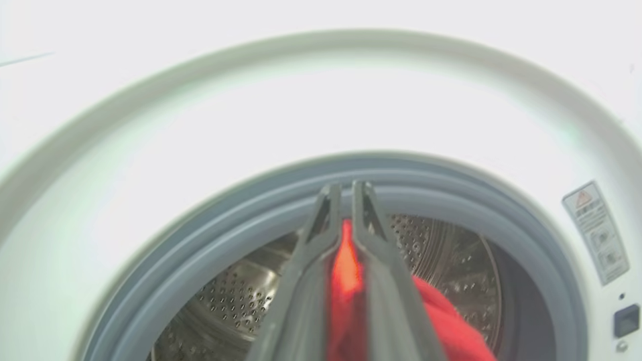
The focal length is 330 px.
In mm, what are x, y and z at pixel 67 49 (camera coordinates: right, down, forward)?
(-101, -52, 138)

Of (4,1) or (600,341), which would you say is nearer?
(4,1)

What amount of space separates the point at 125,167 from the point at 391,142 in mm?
130

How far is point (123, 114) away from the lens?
0.509 feet

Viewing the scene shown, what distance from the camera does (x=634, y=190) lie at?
19.3 cm

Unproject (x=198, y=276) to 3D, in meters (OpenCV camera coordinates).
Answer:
(-0.063, 0.049, 0.179)

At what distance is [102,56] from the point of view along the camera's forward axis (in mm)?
139

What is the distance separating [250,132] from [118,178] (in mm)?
66

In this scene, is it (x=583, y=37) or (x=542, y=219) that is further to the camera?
(x=542, y=219)

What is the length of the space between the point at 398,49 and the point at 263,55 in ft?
0.209

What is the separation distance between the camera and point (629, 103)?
163 mm

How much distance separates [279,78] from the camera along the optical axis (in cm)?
15.8

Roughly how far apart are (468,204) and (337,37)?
11.2cm

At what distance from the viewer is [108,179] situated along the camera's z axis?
16.6cm

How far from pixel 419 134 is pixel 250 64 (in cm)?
9.0

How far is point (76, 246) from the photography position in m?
0.173

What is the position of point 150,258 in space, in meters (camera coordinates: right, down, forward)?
(-0.086, 0.040, 0.177)

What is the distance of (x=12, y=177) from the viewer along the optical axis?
0.488ft

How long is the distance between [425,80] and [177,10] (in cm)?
11.5

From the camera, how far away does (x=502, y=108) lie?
171mm

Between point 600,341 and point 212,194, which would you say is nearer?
point 212,194
